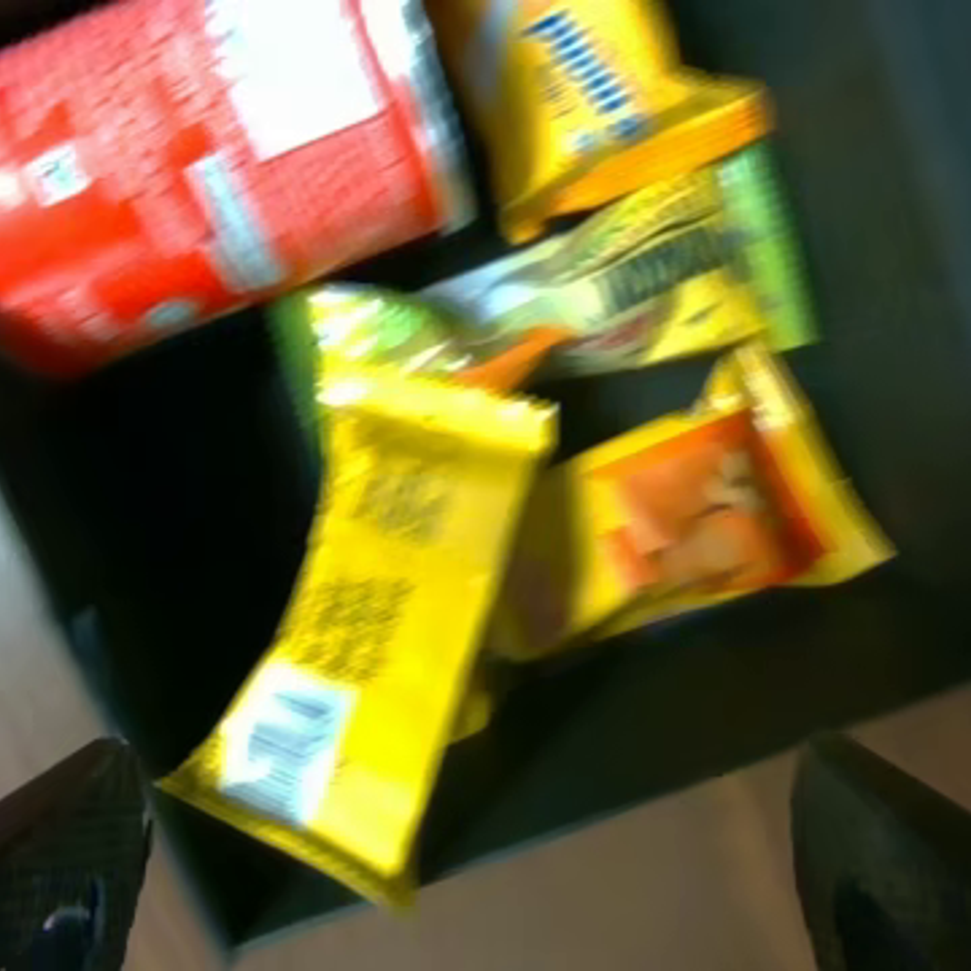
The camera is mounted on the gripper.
(1) to get to the red can at (x=198, y=149), which way does the gripper go and how far on each axis
Reply in plain English.
Solution: Move 48 millimetres left, 60 millimetres up and 100 millimetres forward.
(2) Give the horizontal offset in the image from the fingertips to the yellow wrapper at (x=708, y=511). Reply in plain English.
Solution: 60 millimetres right, roughly.
(3) The yellow packet at (x=311, y=770) within 60 millimetres of the fingers' ends? (yes/no)
Solution: no
(4) Distance from the jaw tips to the yellow wrapper at (x=708, y=511) along the approach axis? Reply in plain English.
Solution: Around 119 millimetres forward.
